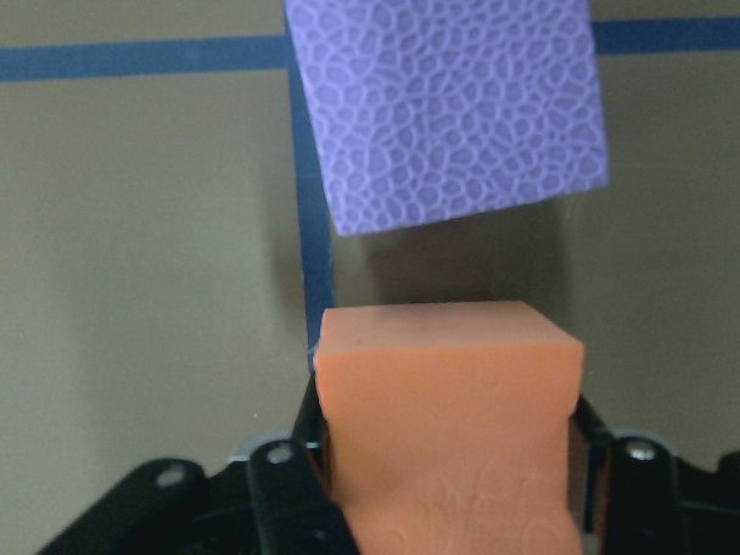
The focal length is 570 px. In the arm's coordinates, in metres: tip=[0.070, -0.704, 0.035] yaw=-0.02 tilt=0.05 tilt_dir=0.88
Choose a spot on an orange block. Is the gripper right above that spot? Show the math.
Orange block: at (450, 385)
Spot straight below the gripper: (440, 399)
Offset right in the picture ≈ 0.000 m
Offset up in the picture ≈ 0.016 m
Picture right, in the arm's axes = (cos(yaw), sin(yaw)) = (cos(-0.02), sin(-0.02)) = (1.000, -0.020)
Picture up, in the arm's axes = (-sin(yaw), cos(yaw)) = (0.020, 1.000)
Move = offset right × picture right + offset up × picture up = 0.000 × (1.000, -0.020) + 0.016 × (0.020, 1.000) = (0.000, 0.016) m
Target = tip + move = (0.070, -0.704) + (0.000, 0.016) = (0.070, -0.688) m
Distance to move = √(0.000² + 0.016²) = 0.016 m
Lined up (within 0.02 m)? 0.016 < 0.02, so yes
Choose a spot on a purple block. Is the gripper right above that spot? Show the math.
Purple block: at (446, 91)
Spot straight below the gripper: (440, 399)
Offset right in the picture ≈ -0.002 m
Offset up in the picture ≈ 0.079 m
Picture right, in the arm's axes = (cos(yaw), sin(yaw)) = (cos(-0.02), sin(-0.02)) = (1.000, -0.020)
Picture up, in the arm's axes = (-sin(yaw), cos(yaw)) = (0.020, 1.000)
Move = offset right × picture right + offset up × picture up = -0.002 × (1.000, -0.020) + 0.079 × (0.020, 1.000) = (0.000, 0.079) m
Target = tip + move = (0.070, -0.704) + (0.000, 0.079) = (0.070, -0.625) m
Distance to move = √(0.000² + 0.079²) = 0.079 m
Lined up (within 0.02 m)? 0.079 ≥ 0.02, so no
